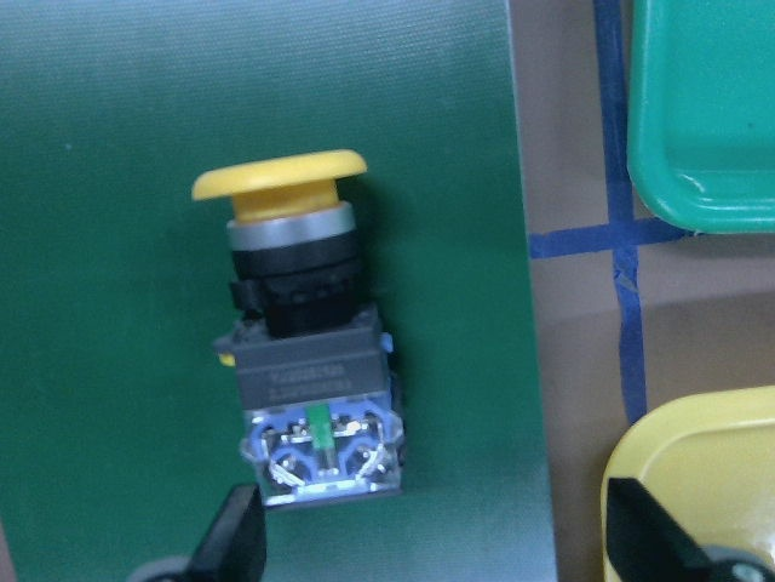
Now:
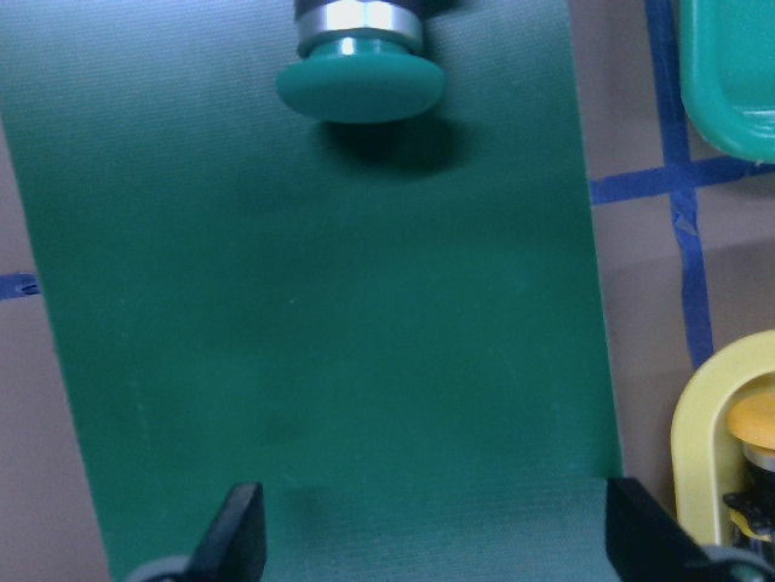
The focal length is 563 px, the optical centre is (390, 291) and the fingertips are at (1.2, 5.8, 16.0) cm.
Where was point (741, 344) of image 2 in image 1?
[675, 404]
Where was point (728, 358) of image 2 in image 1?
[661, 416]
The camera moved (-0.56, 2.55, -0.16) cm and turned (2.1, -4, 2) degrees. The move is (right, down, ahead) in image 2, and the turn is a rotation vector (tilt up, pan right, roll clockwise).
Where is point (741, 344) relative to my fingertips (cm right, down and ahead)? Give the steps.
Match in image 1: (675, 404)
Lens distortion: small
With the camera's turn undone = (675, 404) rotated by (-2.1, 4, -2) degrees = (733, 419)
Shift in y = 419 - 344 = 75 px
Pixels from centre = 419 - 291 = 128 px
Depth = (focal length * move down - pixels from centre * move ahead) / shift = (563 * 2.55 - 128 * (-0.16)) / 75 = (1435.65 - (-20.48)) / 75 = 1456.13 / 75 = 19.4 cm
Right of the camera = (x - centre x) * depth / focal length = (741 - 390) * 19.4 / 563 = 12.1 cm
Down from the camera = (y - centre y) * depth / focal length = (344 - 291) * 19.4 / 563 = 1.8 cm
From the fingertips = (right, down, depth) - fingertips = (12.1, 1.8, 19.4) - (1.2, 5.8, 16.0) = (10.9, -4.0, 3.4) cm
Between the fingers? no
